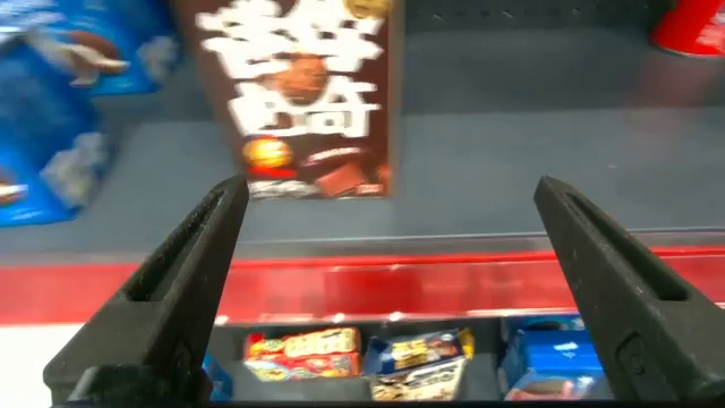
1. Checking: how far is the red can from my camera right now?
I'd estimate 334mm.
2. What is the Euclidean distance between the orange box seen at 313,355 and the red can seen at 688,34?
It's about 522mm.
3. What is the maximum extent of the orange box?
I'd put the orange box at 151mm.
